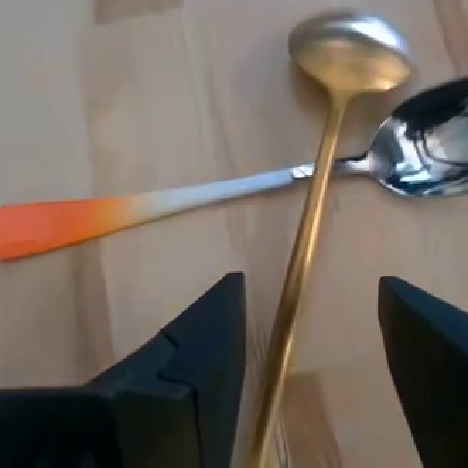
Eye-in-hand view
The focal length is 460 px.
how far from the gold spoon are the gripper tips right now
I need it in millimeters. 78
